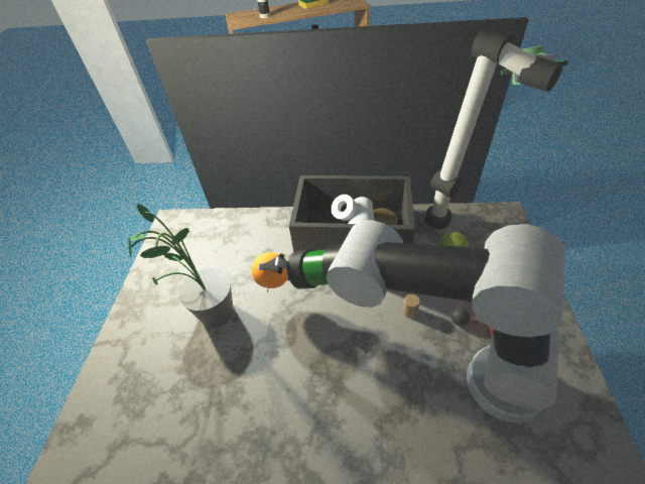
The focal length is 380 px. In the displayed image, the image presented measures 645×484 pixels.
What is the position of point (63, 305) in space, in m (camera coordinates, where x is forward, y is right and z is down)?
(1.796, -1.236, 0.301)

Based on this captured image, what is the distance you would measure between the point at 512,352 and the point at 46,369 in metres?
1.79

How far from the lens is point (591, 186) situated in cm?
212.4

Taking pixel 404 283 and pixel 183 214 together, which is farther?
pixel 183 214

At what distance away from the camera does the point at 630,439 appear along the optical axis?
0.66 metres

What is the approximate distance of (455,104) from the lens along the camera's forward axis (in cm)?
123.5

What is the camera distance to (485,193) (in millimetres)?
2141

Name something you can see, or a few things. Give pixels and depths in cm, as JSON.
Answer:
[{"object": "ball", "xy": [461, 317], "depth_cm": 80.8}, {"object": "cylinder", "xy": [411, 306], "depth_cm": 82.1}]

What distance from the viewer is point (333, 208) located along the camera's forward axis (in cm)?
99.0

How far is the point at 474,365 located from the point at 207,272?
59.7 cm

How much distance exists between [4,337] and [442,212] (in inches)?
76.96

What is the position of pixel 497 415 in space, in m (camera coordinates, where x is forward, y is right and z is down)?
(0.692, 0.322, 0.320)

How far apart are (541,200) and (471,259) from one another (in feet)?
6.05

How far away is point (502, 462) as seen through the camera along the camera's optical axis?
65.3cm

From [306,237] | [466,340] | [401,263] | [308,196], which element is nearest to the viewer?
[401,263]

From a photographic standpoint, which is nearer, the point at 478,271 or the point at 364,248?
the point at 478,271

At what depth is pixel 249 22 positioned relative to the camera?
1506 millimetres

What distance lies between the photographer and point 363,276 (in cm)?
61.7
